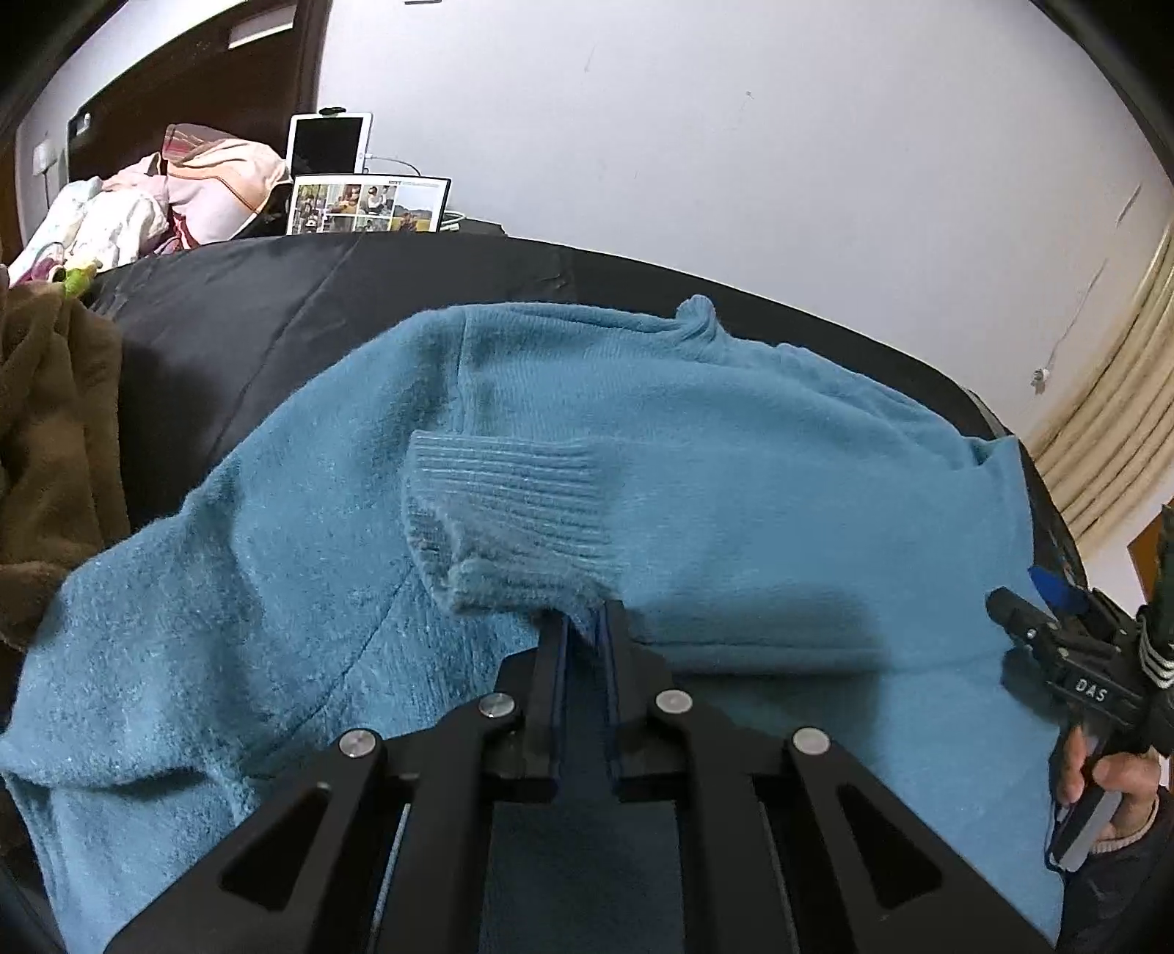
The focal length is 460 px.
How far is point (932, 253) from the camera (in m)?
0.567
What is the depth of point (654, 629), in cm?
13.2
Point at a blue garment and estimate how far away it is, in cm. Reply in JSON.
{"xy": [792, 528], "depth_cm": 17.2}
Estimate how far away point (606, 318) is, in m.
0.219
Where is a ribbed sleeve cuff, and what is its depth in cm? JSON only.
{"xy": [503, 518], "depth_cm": 14.1}
